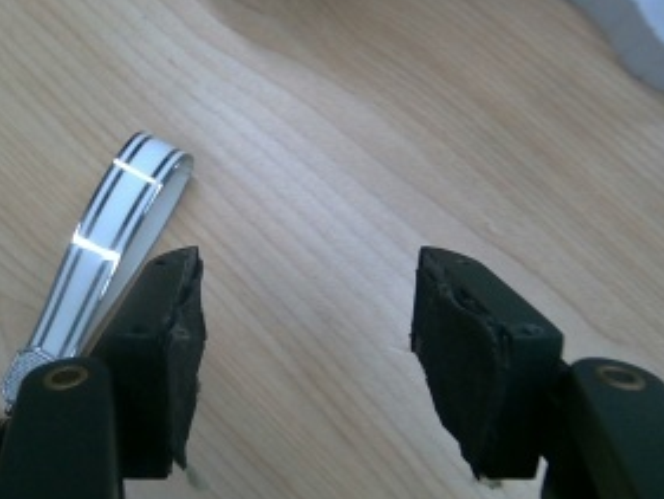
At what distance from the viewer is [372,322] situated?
0.161 metres

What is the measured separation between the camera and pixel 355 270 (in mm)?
163

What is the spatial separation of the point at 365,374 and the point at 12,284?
114 millimetres

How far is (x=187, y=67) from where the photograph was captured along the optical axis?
0.169 meters

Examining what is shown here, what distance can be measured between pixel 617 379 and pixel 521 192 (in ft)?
0.355

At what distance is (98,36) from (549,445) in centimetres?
17.5

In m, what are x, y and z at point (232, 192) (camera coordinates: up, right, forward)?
(0.018, -0.032, 0.163)

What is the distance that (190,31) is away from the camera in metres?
0.171

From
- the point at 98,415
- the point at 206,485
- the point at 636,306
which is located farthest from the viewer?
the point at 636,306

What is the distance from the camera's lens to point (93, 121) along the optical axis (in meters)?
0.162

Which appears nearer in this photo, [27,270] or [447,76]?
[27,270]

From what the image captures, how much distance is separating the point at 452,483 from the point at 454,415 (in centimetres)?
8.2

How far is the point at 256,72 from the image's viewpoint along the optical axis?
0.171 m

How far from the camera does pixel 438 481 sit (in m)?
0.154

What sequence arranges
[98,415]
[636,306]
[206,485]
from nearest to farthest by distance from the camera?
[98,415], [206,485], [636,306]

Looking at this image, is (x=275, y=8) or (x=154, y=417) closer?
(x=154, y=417)

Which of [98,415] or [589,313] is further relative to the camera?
[589,313]

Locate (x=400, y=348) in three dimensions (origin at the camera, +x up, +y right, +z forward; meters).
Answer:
(-0.030, 0.020, 0.160)

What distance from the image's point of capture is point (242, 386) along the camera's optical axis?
15.3 cm

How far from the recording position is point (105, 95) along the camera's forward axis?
16.4cm

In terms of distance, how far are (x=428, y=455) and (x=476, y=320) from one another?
0.301 feet

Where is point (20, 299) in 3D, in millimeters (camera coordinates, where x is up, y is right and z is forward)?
(-16, -98, 150)

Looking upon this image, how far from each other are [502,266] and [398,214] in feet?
0.117
